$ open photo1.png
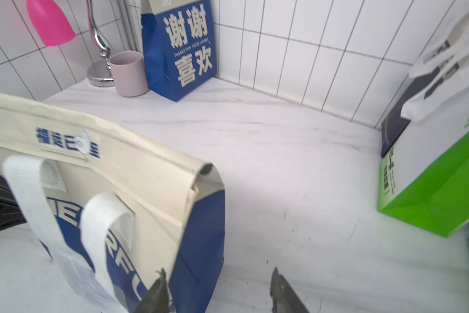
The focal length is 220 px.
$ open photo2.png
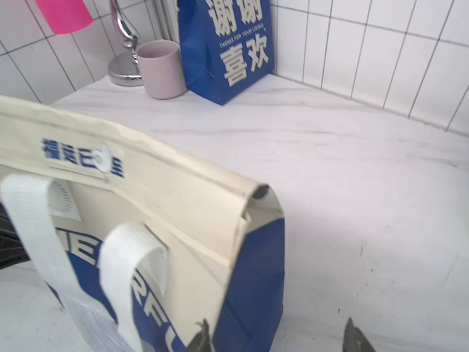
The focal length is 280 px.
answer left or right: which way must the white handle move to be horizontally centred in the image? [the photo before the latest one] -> right
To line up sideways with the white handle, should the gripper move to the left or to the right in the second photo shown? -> left
